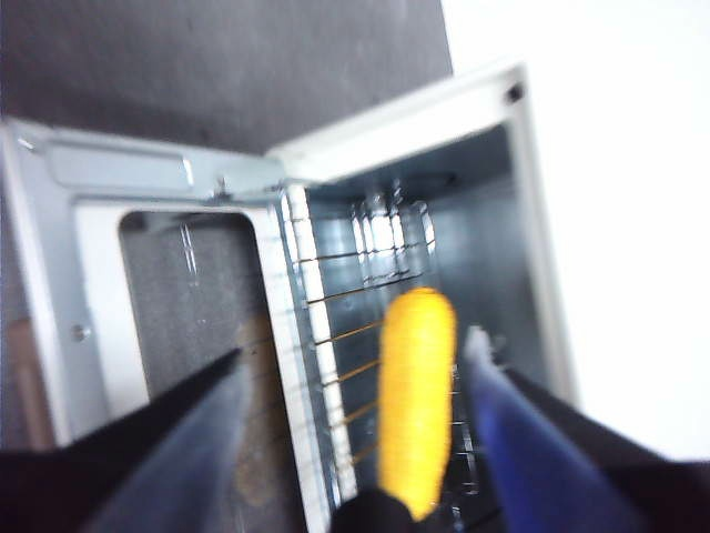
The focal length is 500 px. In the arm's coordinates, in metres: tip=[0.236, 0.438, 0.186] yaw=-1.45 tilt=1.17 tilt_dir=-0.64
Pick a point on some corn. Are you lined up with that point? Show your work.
Corn: at (416, 401)
Spot straight below the gripper: (60, 389)
Error right in the picture ≈ 0.161 m
Error up in the picture ≈ 0.006 m, ignoring height (the point only appears below the landing spot because of the viewpoint)
Picture right, in the arm's axes = (cos(yaw), sin(yaw)) = (cos(-1.45), sin(-1.45)) = (0.121, -0.993)
Picture up, in the arm's axes = (-sin(yaw), cos(yaw)) = (0.993, 0.121)
Move = error right × picture right + error up × picture up = 0.161 × (0.121, -0.993) + 0.006 × (0.993, 0.121) = (0.025, -0.159) m
Target = tip + move = (0.236, 0.438) + (0.025, -0.159) = (0.261, 0.279) m
Length of the move = √(0.025² + (-0.159)²) = 0.161 m
Lined up (within 0.02 m)? 0.161 ≥ 0.02, so no
